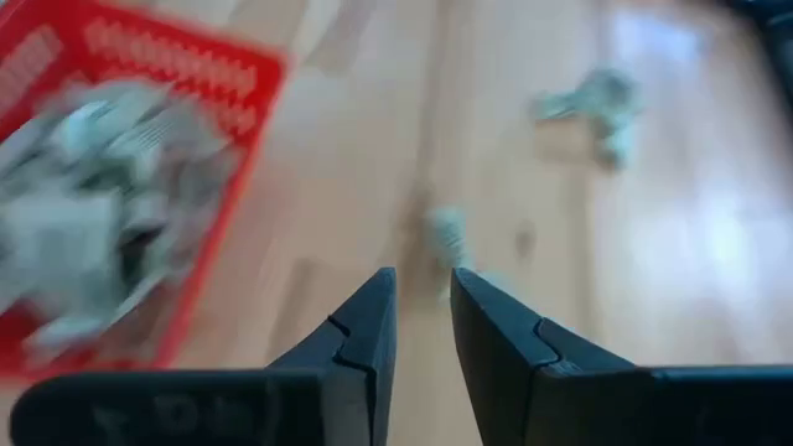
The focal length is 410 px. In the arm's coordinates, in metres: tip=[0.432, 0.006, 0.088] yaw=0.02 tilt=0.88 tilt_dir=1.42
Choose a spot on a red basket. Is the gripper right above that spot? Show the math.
Red basket: at (72, 41)
Going straight down, the gripper lands at: (372, 357)
Gap right in the image ≈ -0.154 m
Gap up in the image ≈ 0.128 m
Image right, in the arm's axes = (cos(yaw), sin(yaw)) = (cos(0.02), sin(0.02)) = (1.000, 0.020)
Image up, in the arm's axes = (-sin(yaw), cos(yaw)) = (-0.020, 1.000)
Move = gap right × image right + gap up × image up = -0.154 × (1.000, 0.020) + 0.128 × (-0.020, 1.000) = (-0.157, 0.125) m
Target = tip + move = (0.432, 0.006) + (-0.157, 0.125) = (0.275, 0.131) m
Distance to move = √((-0.157)² + 0.125²) = 0.201 m
Lined up (within 0.02 m)? 0.201 ≥ 0.02, so no
